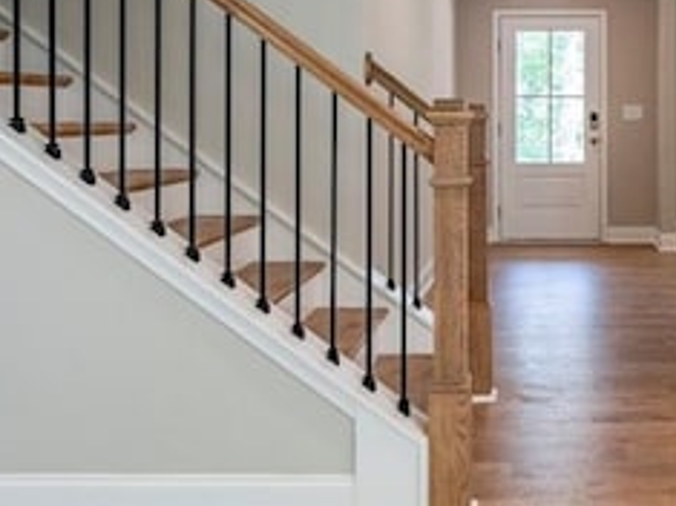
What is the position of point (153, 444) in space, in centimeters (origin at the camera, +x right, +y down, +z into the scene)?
(-48, 51, 292)

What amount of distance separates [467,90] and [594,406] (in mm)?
4910

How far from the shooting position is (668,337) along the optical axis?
4610 millimetres

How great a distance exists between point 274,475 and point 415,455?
1.30ft

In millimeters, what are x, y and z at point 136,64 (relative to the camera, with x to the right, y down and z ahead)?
(-766, -759, 3903)

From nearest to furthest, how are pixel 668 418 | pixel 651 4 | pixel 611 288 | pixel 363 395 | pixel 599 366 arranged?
1. pixel 363 395
2. pixel 668 418
3. pixel 599 366
4. pixel 611 288
5. pixel 651 4

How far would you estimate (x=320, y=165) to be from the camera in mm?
3878

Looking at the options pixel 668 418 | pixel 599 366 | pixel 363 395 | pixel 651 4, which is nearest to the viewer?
pixel 363 395

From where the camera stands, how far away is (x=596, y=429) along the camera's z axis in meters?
3.39

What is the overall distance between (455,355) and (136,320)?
89 cm

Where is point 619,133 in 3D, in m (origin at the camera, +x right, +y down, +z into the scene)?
(2.48, -1.03, 7.93)

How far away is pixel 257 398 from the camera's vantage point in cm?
281

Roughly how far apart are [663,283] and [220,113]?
3505 mm

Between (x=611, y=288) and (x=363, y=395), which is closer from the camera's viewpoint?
(x=363, y=395)

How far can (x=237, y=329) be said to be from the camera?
279 centimetres

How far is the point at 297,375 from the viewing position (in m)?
2.77

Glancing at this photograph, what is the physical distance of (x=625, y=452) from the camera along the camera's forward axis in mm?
3155

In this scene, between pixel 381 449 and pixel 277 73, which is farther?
pixel 277 73

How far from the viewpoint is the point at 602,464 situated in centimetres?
307

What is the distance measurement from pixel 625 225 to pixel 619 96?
45.9 inches

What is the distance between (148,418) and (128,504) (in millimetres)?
248

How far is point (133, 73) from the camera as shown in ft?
12.8

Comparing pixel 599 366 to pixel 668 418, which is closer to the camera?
pixel 668 418
